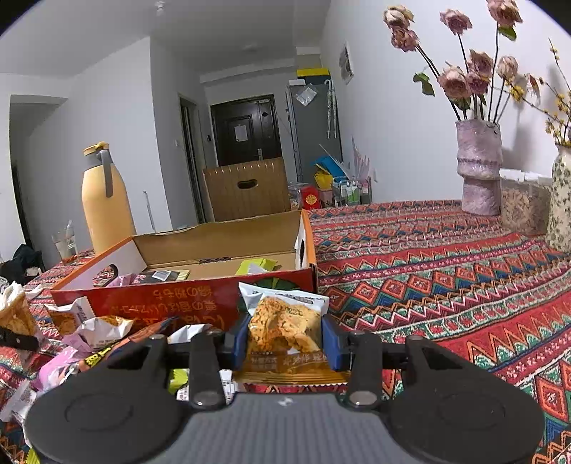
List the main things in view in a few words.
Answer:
Packets, open box, vase of flowers, yellowish bottle, black gripper
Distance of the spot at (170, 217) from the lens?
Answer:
approximately 2.73 metres
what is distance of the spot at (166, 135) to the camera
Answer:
approximately 2.63 metres
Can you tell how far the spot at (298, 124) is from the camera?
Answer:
approximately 2.78 metres
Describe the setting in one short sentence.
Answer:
It is an indoor room with pale walls and a cloth-covered table.
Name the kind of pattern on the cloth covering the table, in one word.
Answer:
Floral
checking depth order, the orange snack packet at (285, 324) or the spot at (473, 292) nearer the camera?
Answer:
the orange snack packet at (285, 324)
